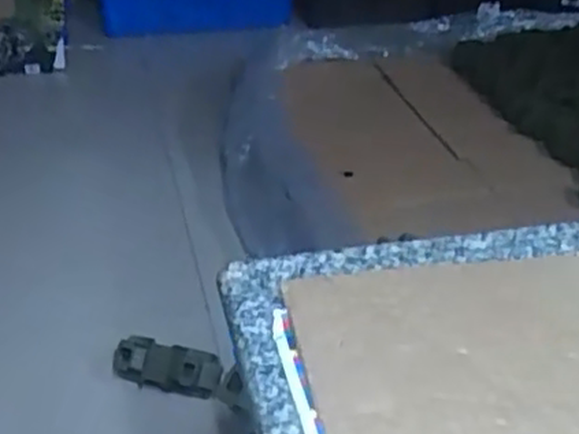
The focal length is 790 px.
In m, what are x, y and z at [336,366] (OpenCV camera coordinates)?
(0.022, 0.070, 0.368)

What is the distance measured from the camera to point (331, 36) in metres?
2.156

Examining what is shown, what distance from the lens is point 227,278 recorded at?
0.431 metres

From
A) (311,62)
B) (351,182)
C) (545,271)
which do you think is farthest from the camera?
(311,62)

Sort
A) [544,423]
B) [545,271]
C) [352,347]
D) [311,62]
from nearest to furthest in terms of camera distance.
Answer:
[544,423] → [352,347] → [545,271] → [311,62]

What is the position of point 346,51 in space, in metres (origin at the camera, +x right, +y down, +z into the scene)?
(0.157, -0.450, 2.166)

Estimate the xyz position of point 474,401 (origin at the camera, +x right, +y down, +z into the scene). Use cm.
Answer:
(8.3, 8.3, 35.1)

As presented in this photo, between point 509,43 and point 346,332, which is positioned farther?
point 509,43

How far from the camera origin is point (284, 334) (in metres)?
0.390

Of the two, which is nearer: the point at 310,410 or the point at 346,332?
the point at 310,410

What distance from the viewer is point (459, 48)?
2.360 m

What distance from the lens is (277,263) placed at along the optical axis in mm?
442

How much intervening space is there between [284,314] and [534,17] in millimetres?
2121

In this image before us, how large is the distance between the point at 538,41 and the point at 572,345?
82.13 inches

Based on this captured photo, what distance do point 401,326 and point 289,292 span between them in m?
0.061

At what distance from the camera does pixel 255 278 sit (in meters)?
0.431

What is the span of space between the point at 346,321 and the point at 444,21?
81.26 inches

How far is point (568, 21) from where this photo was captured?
2299mm

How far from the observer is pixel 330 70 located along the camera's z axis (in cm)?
214.7

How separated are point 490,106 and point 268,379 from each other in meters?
1.759

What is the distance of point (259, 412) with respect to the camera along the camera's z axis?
354 mm

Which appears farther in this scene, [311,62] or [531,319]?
[311,62]

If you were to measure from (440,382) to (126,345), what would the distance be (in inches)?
40.49
